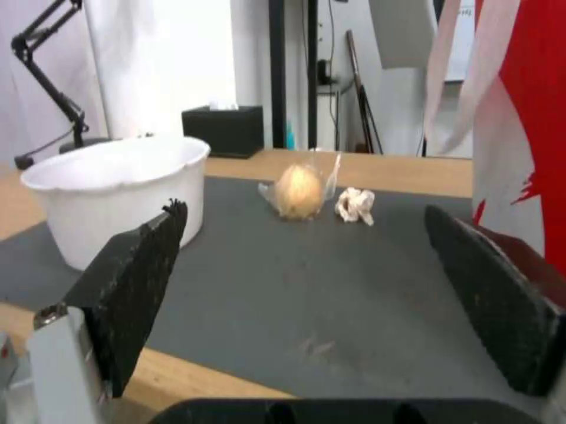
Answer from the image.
Would you mind estimating how wide the tan ball is?
A. 48 mm B. 30 mm C. 18 mm D. 76 mm
-> D.
Tell me which of the tan ball and the takeout bag sits nearer to the lens.
A. the tan ball B. the takeout bag
-> B.
Next, the distance between the tan ball at <299, 192> and the takeout bag at <512, 102>.
A. 553 mm B. 280 mm C. 142 mm
-> B.
